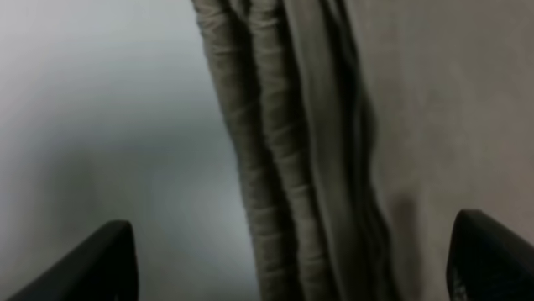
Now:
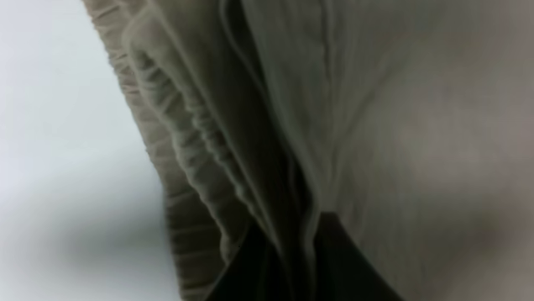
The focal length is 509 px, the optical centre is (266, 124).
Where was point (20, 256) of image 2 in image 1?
out of view
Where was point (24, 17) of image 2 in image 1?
out of view
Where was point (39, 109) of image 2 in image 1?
out of view
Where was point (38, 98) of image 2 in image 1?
out of view
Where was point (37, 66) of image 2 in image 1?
out of view
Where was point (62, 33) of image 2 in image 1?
out of view
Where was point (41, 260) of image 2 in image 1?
out of view
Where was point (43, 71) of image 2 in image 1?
out of view
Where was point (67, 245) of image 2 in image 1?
out of view
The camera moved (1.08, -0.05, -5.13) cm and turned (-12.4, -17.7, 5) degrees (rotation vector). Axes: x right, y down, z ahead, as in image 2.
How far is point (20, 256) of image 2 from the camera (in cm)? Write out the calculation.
Match in image 1: out of view, so can't triangulate
Depth by eye ~ 16.5 cm
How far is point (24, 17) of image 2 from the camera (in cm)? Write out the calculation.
Match in image 1: out of view, so can't triangulate
Depth by eye ~ 15.7 cm
